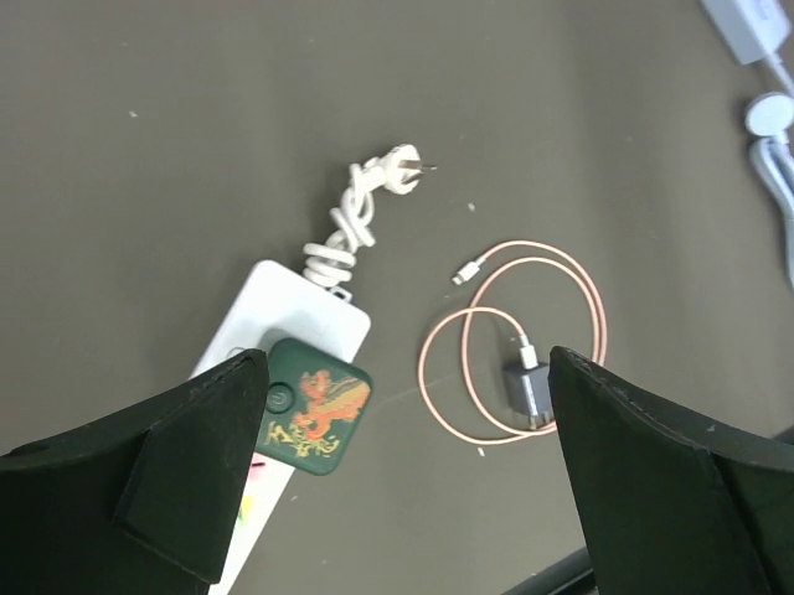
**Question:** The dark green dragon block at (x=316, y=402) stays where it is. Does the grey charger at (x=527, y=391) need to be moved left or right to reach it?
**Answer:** Left.

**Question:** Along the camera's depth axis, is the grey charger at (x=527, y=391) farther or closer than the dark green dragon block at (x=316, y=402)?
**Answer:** Farther.

